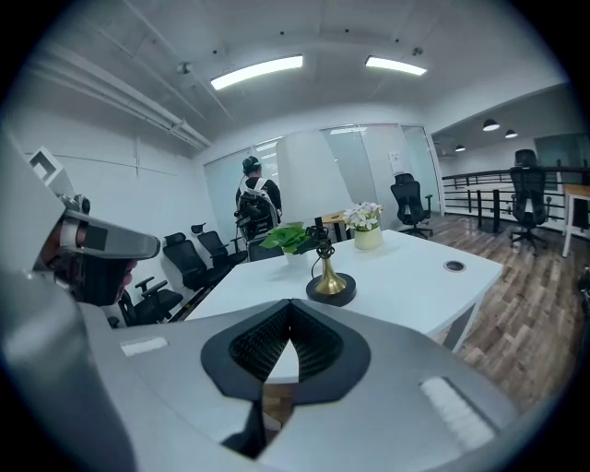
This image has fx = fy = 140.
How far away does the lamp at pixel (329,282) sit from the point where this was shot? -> roughly 1.0 ft
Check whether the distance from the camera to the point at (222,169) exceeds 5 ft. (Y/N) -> Y
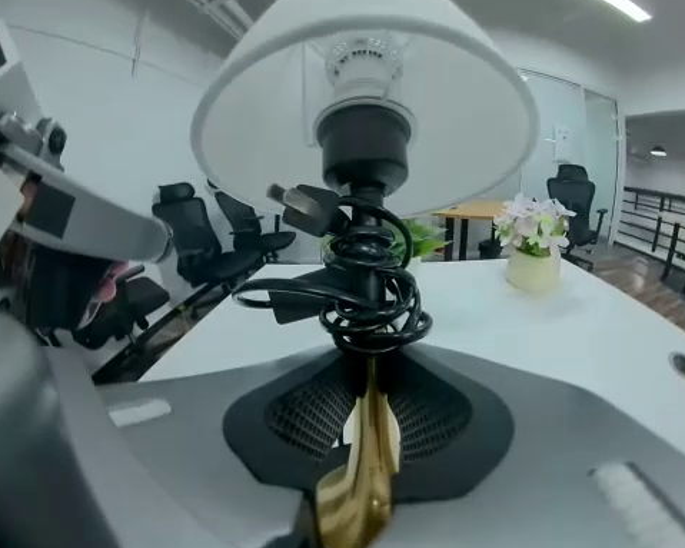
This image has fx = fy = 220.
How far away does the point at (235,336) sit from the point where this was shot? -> roughly 1.1 ft
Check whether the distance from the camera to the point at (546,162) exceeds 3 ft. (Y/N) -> Y
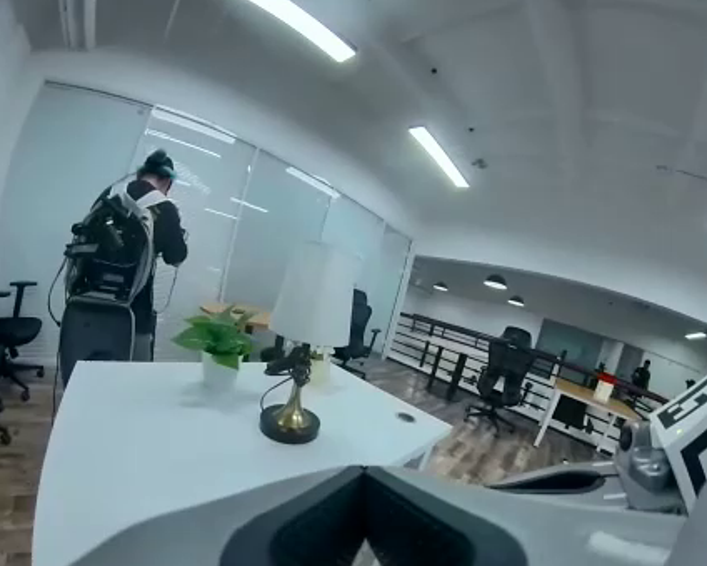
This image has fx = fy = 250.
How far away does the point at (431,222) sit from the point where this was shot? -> roughly 14.4 ft
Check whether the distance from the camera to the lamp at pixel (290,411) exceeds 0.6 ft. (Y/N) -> Y
